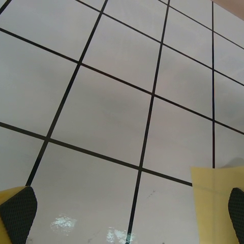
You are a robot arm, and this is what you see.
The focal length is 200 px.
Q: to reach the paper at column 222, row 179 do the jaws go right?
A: yes
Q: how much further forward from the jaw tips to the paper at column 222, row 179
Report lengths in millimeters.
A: 127
